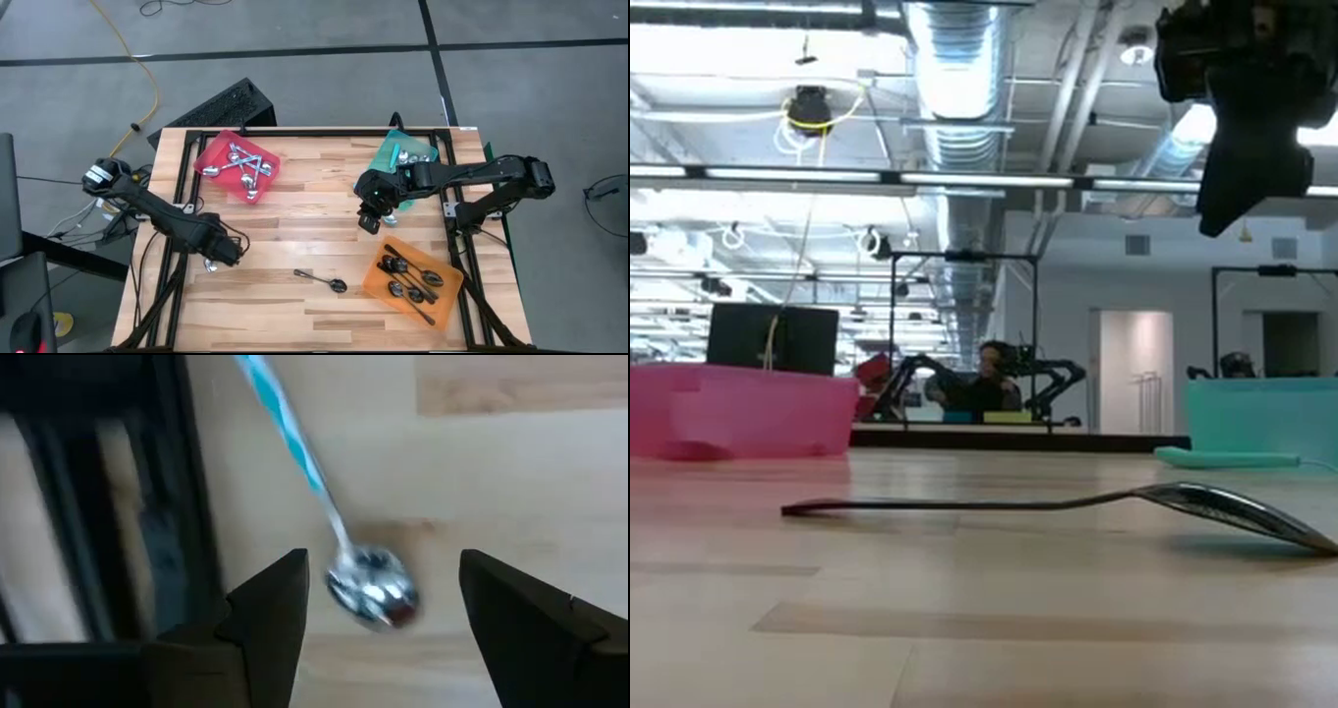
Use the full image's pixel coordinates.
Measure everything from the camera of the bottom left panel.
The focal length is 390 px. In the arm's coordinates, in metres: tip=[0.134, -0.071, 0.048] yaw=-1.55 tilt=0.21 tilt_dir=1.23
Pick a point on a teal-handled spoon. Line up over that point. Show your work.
Teal-handled spoon: pixel (372, 586)
Where the gripper would land: (402, 506)
Error right in the image ≈ -0.012 m
Error up in the image ≈ -0.036 m
Image right, in the arm's axes = (cos(yaw), sin(yaw)) = (cos(-1.55), sin(-1.55)) = (0.021, -1.000)
Image up, in the arm's axes = (-sin(yaw), cos(yaw)) = (1.000, 0.021)
Move = error right · image right + error up · image up = -0.012 · (0.021, -1.000) + (-0.036) · (1.000, 0.021) = (-0.036, 0.011) m
Target = tip + move = (0.134, -0.071) + (-0.036, 0.011) = (0.098, -0.060) m
Length of the move = √((-0.036)² + 0.011²) = 0.038 m
Lined up to begin with (within 0.02 m)? 0.038 ≥ 0.02, so no
